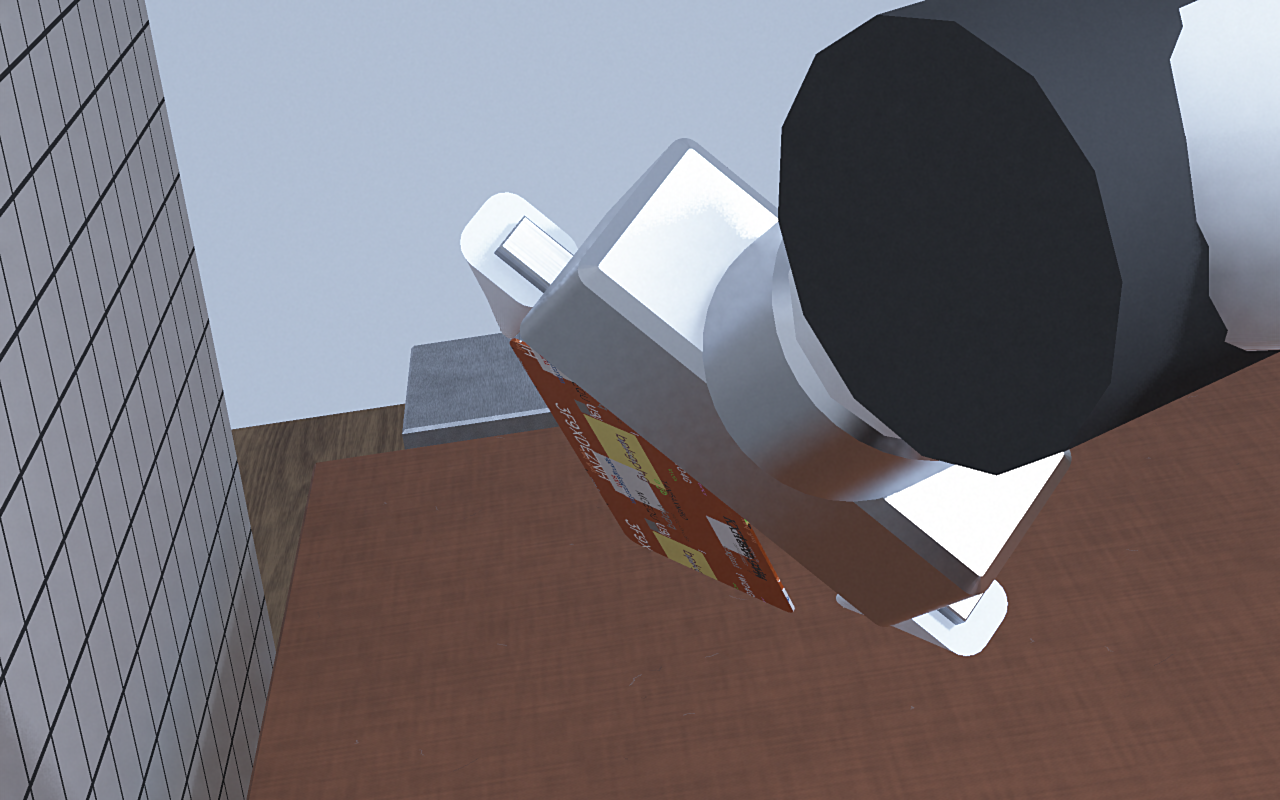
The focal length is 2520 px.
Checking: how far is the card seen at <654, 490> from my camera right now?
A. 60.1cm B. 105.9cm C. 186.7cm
A. 60.1cm
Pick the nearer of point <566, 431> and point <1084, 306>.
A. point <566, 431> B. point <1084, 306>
B. point <1084, 306>
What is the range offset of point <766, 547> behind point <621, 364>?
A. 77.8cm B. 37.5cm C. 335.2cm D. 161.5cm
A. 77.8cm
